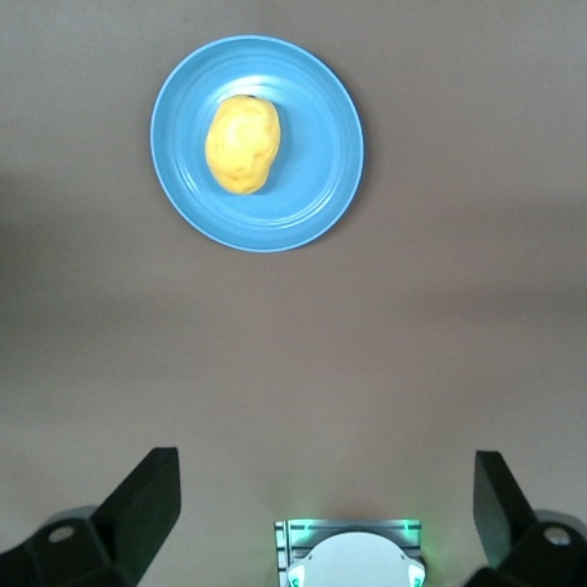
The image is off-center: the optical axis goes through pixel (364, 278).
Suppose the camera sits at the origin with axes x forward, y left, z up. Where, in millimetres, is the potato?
(442, 106, 117)
